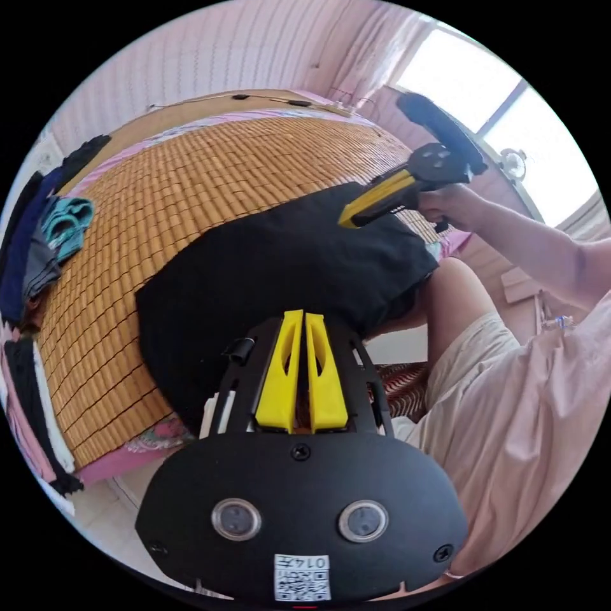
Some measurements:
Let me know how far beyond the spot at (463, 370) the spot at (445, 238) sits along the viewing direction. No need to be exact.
0.27 m behind.
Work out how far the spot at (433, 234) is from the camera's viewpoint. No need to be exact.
The depth is 0.53 m.
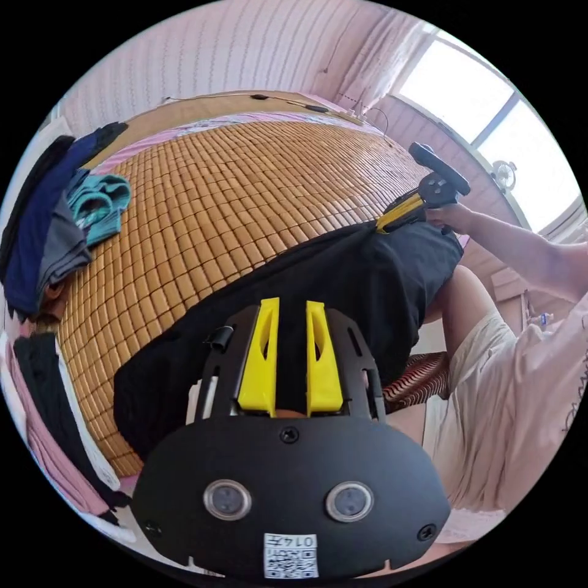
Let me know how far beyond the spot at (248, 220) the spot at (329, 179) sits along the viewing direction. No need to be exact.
0.13 m behind.
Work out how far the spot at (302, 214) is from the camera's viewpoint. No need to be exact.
The depth is 0.39 m.
